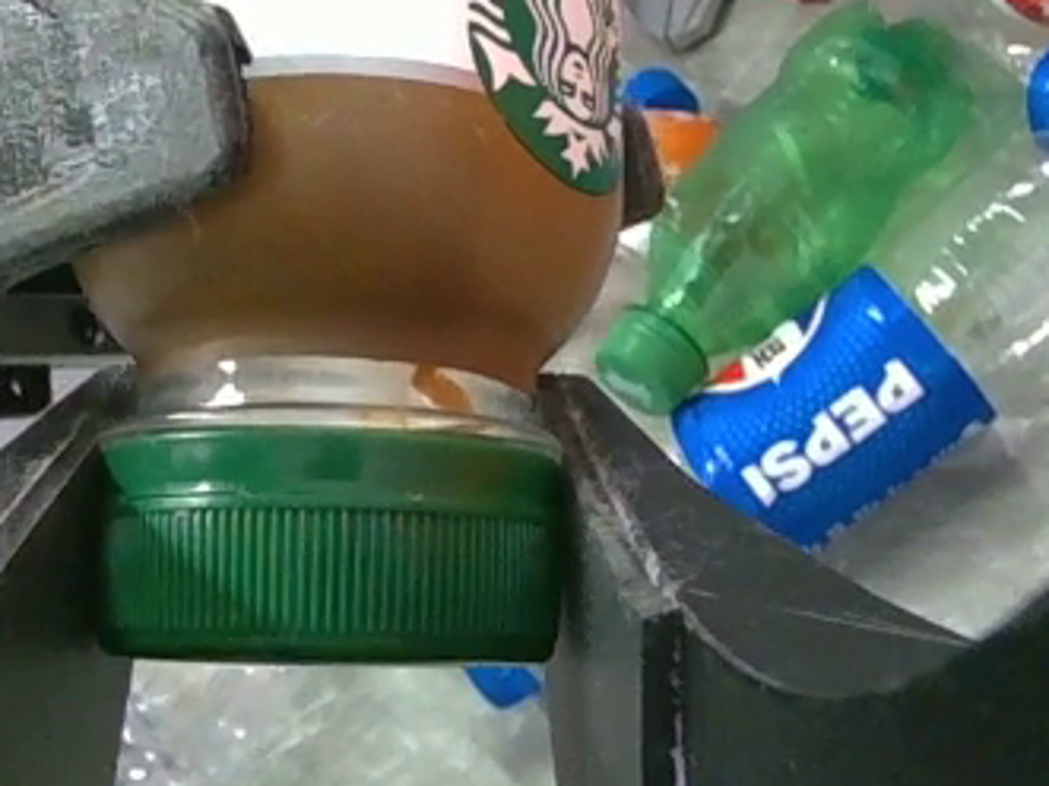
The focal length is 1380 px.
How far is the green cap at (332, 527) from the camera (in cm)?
10.5
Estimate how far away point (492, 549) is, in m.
0.107
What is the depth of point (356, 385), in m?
0.110
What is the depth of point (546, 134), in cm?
11.5
